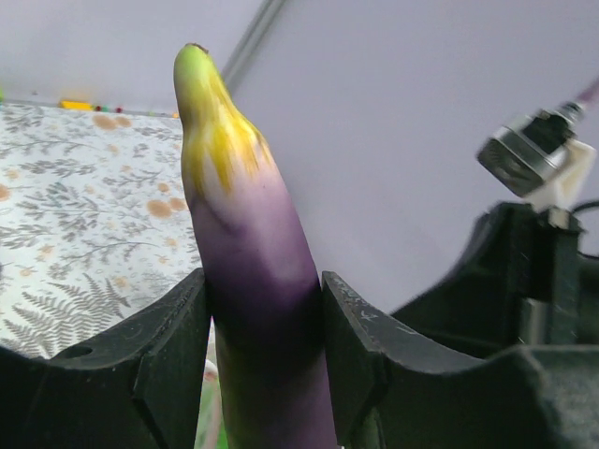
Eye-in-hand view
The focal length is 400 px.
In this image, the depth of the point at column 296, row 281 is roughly 0.127 meters.
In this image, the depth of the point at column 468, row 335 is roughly 0.219 meters.
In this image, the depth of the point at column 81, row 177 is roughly 0.580 meters.
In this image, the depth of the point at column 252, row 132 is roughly 0.123 meters.
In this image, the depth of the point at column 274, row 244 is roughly 0.123 meters.
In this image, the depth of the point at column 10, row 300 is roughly 0.408 meters.
